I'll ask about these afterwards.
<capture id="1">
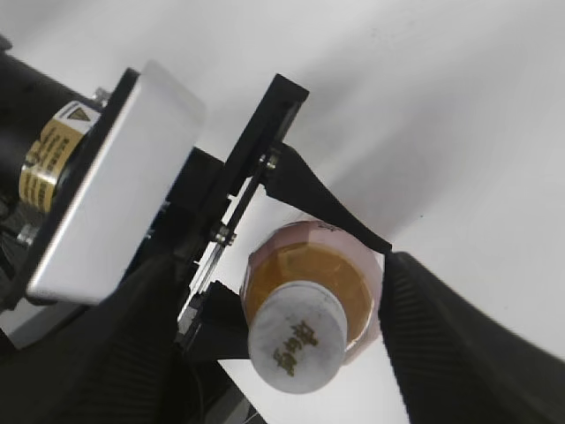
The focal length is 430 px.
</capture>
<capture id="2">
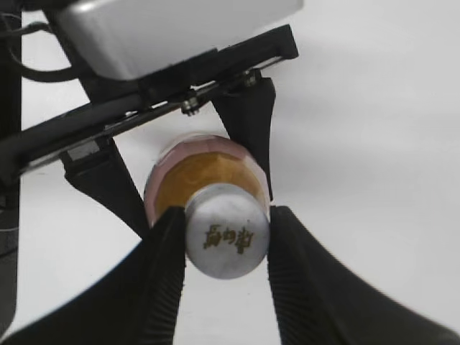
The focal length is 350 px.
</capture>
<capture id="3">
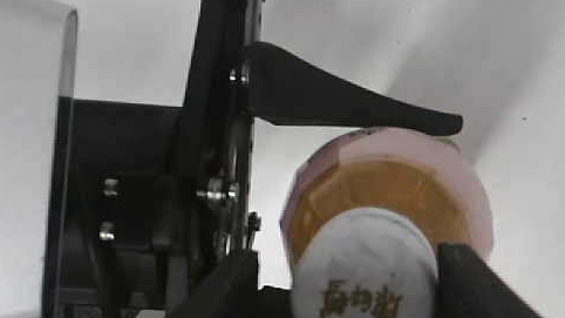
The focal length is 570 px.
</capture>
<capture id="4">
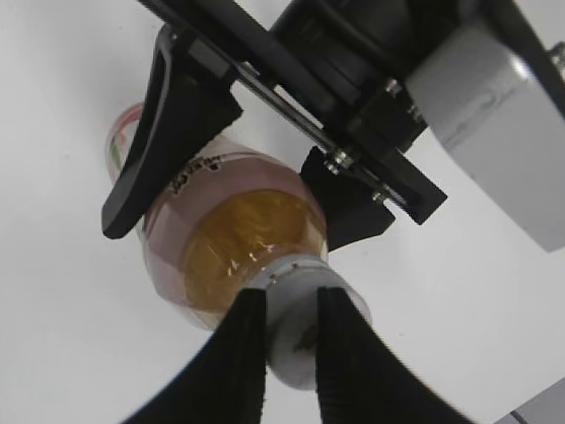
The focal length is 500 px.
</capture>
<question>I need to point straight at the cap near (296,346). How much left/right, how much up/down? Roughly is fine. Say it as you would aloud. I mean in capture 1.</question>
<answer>Right zero centimetres; down two centimetres.</answer>
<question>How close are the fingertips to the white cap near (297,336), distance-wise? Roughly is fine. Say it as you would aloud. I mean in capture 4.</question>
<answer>One centimetre.</answer>
